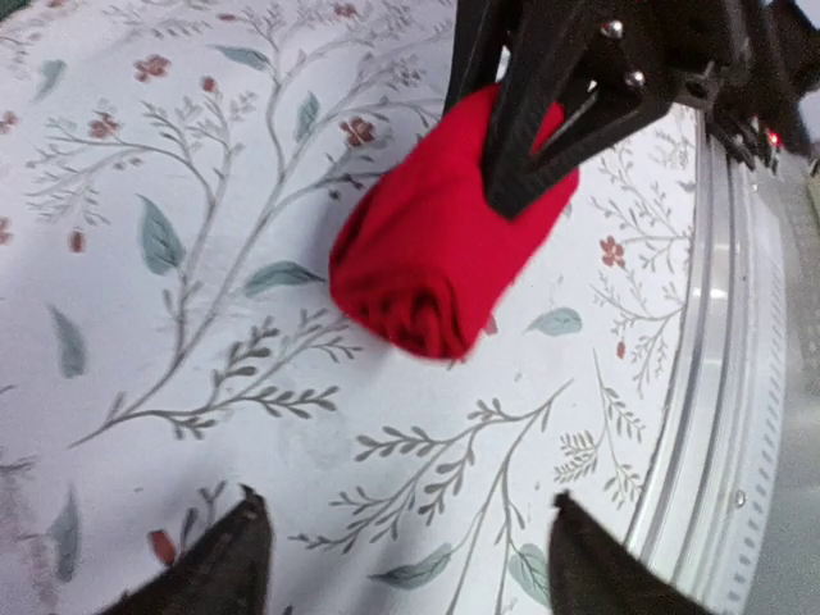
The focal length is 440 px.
### Is the metal rail at [724, 385] on the gripper's right or left side?
Pretty sure it's right.

### Need the vertical delta between the gripper's pointing axis and the roll at [429, 263] in end-effector coordinates.
Approximately 5.2 cm up.

### How far forward of the tool tip is the metal rail at [724, 385], along the tool axis?
Around 9.8 cm to go.

